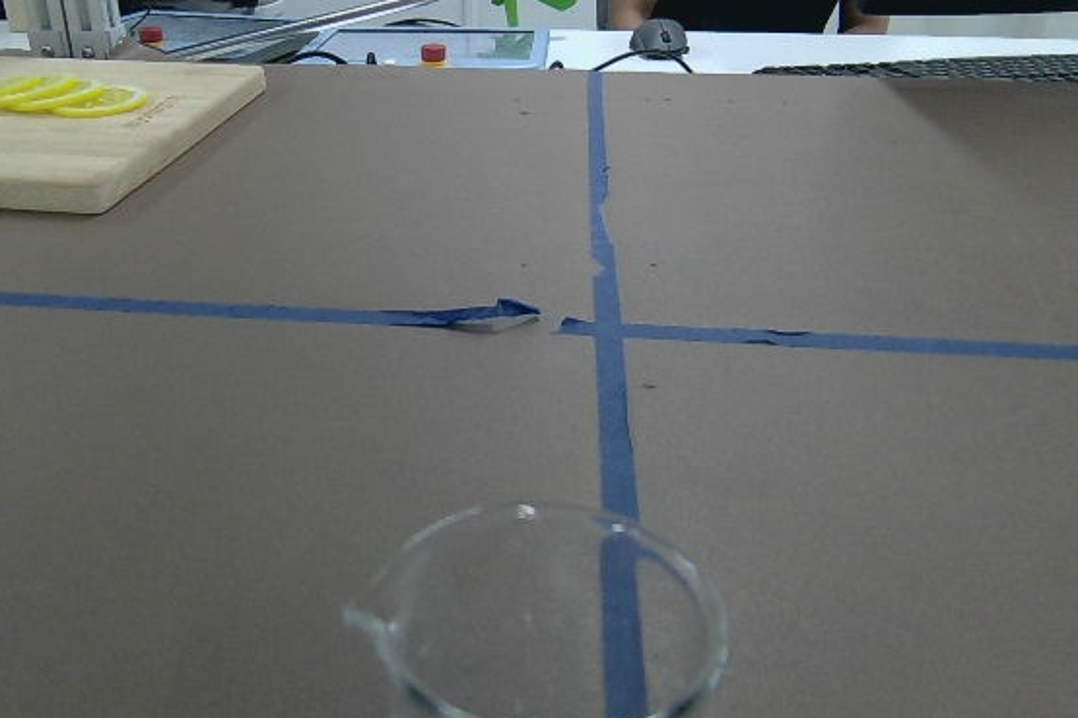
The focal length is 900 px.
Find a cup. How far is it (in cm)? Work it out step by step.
Position in the image: (540, 633)
Edge pixels: (366, 631), (725, 631)
Size in the image = 725 − 366 = 359 px
Real size ≈ 8.2 cm
Distance = focal length × real size ÷ size in the image = 900 × 8.2 ÷ 359 = 20.6 cm
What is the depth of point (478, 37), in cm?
114.5
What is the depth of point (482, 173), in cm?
48.8
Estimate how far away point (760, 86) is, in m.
0.652
